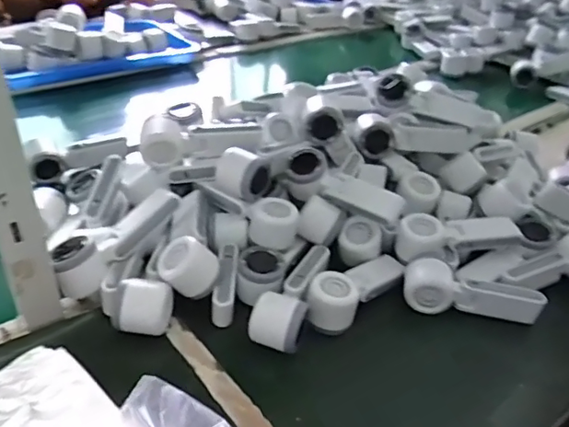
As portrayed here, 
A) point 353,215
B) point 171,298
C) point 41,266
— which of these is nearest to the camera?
point 41,266

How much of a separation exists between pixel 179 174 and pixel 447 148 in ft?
1.395

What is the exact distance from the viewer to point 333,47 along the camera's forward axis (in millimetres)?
1703

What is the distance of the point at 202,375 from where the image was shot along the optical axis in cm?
56.5

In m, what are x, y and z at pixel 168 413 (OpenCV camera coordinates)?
(-0.087, 0.149, 0.396)

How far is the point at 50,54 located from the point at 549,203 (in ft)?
3.292

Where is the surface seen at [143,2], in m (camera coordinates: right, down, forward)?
(-0.405, -0.605, 1.528)

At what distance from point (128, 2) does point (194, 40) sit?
34.2 cm

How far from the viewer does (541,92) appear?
129.4cm

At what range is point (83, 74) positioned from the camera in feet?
3.925

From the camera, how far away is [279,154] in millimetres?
719

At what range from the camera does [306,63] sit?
1939 mm

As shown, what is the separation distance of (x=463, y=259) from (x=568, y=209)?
168 mm

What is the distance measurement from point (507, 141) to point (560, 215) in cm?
21.6

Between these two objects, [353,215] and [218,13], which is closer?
[353,215]

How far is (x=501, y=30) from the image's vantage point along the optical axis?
1.370m

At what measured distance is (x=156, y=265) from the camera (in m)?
0.611

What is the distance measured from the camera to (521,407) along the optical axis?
0.557 metres

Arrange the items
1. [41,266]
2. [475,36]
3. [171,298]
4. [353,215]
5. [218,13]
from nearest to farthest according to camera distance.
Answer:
[41,266] → [171,298] → [353,215] → [475,36] → [218,13]

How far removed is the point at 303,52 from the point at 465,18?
22.58 inches

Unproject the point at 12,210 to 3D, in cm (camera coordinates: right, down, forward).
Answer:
(-25.3, -0.3, 49.6)

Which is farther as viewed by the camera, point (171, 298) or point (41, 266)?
point (171, 298)

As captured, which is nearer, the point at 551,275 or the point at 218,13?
the point at 551,275
